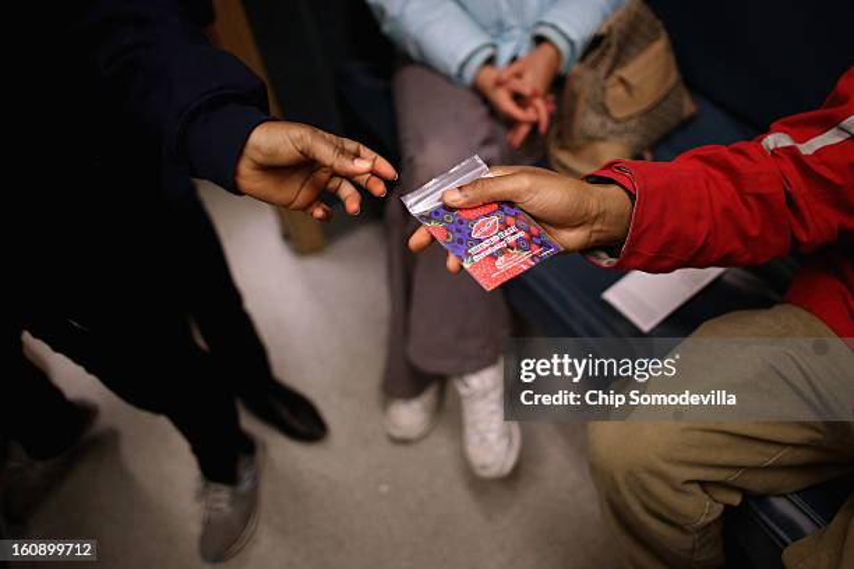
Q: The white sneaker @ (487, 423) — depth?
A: Approx. 4.1 feet
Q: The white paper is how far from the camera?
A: Approx. 3.6 feet
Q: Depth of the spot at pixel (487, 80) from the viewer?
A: Approx. 4.0 feet
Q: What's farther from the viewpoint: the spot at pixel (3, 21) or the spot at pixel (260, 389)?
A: The spot at pixel (260, 389)
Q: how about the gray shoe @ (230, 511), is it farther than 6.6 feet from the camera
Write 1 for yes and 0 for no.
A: 0
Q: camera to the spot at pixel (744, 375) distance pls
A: Approx. 3.0 feet
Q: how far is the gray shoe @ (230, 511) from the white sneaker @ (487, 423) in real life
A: Approx. 1.6 feet
